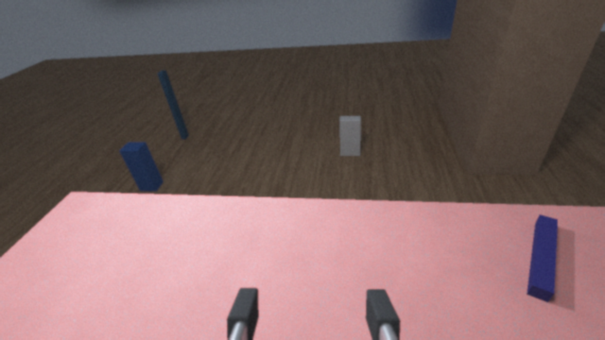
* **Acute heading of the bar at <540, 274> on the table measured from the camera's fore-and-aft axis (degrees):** 37
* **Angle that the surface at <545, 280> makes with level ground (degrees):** 0
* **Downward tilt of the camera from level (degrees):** 37
